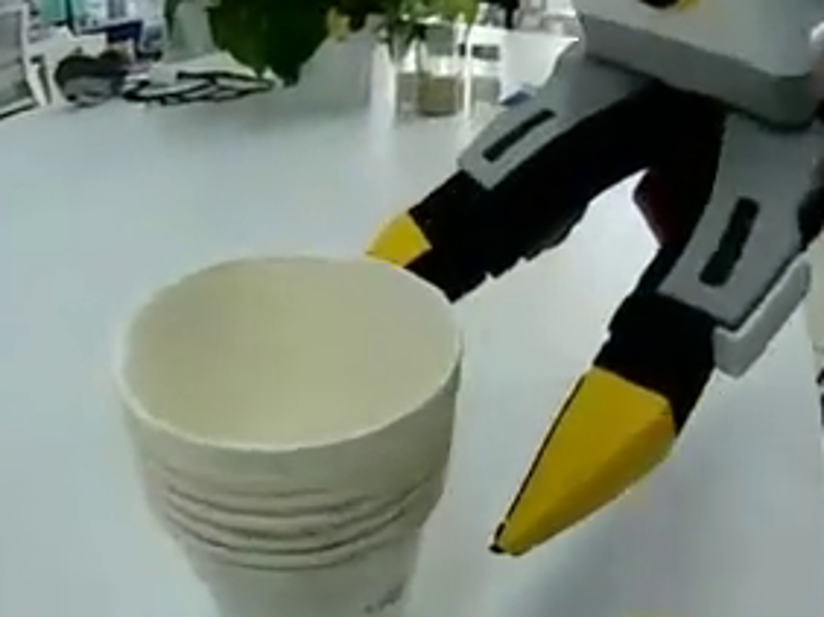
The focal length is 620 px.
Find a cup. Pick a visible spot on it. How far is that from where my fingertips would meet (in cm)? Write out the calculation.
Where the fingertips would meet: at (347, 580), depth ≈ 12.4 cm
Cup: at (290, 387), depth ≈ 15.9 cm
Forward = object depth - fingertip depth = 15.9 - 12.4 = 3.5 cm
Right of the fingertips ≈ -1.5 cm
Down from the fingertips ≈ -3.9 cm
Straight-line distance = √(forward² + right² + down²) = √(3.5² + (-1.5)² + (-3.9)²) = 5.5 cm
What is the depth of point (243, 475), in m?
0.11
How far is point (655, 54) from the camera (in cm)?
13.8
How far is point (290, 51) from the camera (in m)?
0.69
